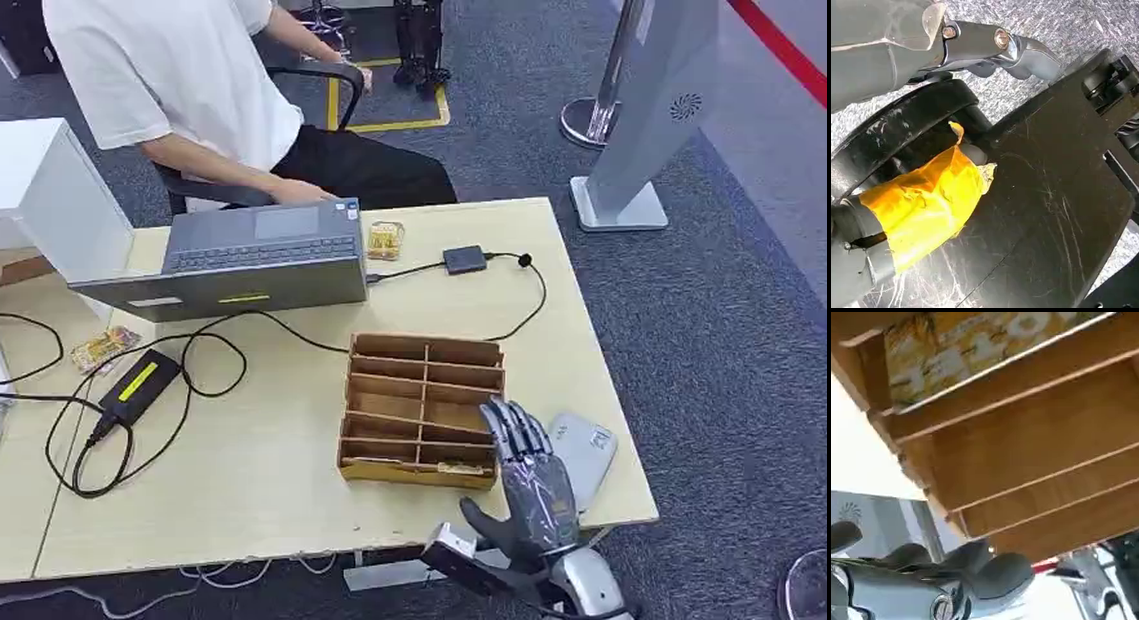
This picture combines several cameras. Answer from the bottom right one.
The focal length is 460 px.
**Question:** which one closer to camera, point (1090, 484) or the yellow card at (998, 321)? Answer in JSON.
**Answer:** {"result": "yellow card at (998, 321)"}

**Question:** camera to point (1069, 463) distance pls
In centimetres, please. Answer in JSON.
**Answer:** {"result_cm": 19.8}

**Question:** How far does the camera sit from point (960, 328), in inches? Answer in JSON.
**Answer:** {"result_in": 4.4}

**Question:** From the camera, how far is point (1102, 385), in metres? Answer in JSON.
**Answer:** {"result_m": 0.206}

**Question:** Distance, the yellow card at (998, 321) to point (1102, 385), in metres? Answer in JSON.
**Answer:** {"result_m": 0.109}

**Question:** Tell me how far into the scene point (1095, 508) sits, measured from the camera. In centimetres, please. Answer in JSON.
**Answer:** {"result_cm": 25.4}

